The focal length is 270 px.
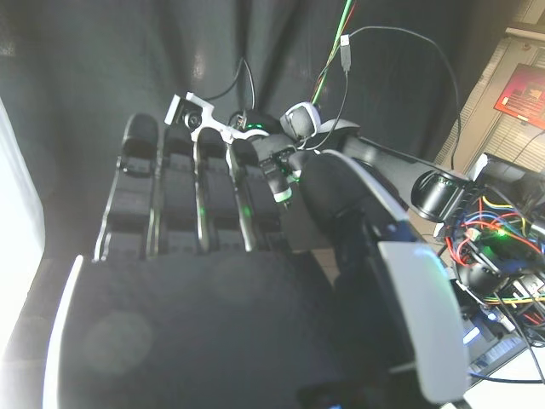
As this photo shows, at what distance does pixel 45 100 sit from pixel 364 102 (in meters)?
0.93

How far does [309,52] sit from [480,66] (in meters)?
0.79

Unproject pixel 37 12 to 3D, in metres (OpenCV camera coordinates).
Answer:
(-0.528, -0.463, 0.557)

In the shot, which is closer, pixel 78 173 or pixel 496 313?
pixel 496 313

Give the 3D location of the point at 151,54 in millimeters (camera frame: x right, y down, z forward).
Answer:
(-313, -419, 672)

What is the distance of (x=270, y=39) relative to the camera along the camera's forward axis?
0.71 m

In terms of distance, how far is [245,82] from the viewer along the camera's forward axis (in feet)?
2.48

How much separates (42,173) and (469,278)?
100.9 cm

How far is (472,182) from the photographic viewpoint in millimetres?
454

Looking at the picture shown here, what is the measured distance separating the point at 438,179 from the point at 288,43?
546mm

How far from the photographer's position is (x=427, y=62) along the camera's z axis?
91.7 cm

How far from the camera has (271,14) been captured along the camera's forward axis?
2.207 ft

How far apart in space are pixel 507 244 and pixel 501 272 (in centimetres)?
4.9

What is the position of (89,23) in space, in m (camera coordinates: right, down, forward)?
(-0.431, -0.459, 0.600)

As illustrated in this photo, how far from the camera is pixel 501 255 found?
36.4 centimetres

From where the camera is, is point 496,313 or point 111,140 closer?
point 496,313

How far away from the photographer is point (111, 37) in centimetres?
62.8

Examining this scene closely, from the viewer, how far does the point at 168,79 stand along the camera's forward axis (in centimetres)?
71.5

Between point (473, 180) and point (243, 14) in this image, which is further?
point (243, 14)

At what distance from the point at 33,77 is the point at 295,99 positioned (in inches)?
27.05

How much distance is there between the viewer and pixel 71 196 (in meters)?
0.79
